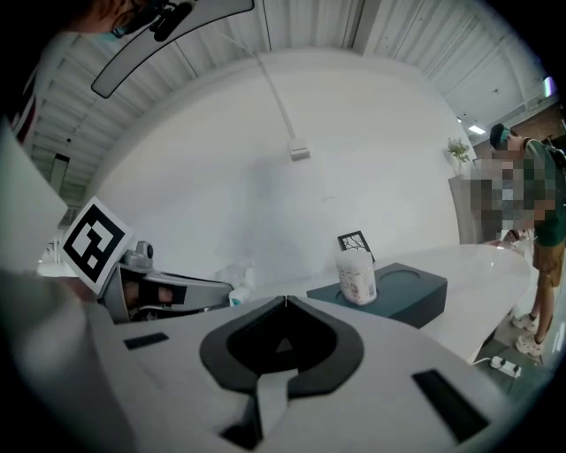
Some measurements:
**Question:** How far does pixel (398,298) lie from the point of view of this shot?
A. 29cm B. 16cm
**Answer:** B.

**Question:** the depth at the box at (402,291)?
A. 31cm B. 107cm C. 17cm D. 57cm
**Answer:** C.

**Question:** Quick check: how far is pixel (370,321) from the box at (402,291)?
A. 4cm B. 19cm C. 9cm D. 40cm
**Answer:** B.

